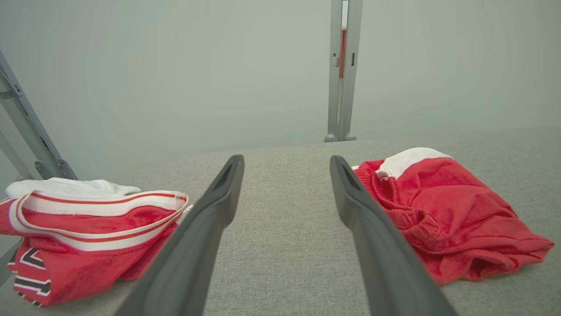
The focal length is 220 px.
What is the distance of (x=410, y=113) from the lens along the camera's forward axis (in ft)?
2.289

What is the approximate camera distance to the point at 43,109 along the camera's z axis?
65.5cm

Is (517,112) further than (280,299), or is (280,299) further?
(517,112)

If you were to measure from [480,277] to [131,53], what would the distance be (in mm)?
826

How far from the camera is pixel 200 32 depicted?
1.892ft

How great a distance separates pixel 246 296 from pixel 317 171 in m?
0.199

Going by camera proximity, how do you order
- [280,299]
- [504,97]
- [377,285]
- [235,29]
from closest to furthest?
[377,285] → [280,299] → [235,29] → [504,97]

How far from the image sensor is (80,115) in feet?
2.206

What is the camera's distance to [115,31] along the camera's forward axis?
1.851 ft

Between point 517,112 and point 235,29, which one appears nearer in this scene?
point 235,29

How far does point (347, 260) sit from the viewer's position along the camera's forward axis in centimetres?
20.7

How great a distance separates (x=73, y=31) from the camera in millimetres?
556

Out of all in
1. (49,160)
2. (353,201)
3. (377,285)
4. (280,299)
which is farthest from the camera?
(49,160)

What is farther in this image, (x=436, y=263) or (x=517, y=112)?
(x=517, y=112)

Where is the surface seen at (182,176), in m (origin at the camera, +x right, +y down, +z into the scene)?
(-0.168, 0.044, 0.363)

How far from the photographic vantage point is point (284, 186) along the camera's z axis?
309 millimetres

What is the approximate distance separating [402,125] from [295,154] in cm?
50.5

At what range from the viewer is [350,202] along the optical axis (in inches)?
3.22

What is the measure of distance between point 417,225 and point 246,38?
594 millimetres

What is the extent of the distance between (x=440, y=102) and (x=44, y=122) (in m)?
1.307

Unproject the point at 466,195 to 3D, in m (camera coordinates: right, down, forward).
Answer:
(0.185, 0.045, 0.206)

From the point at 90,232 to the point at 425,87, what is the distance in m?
0.831

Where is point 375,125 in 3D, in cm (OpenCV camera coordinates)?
(31.9, -8.6, 71.6)
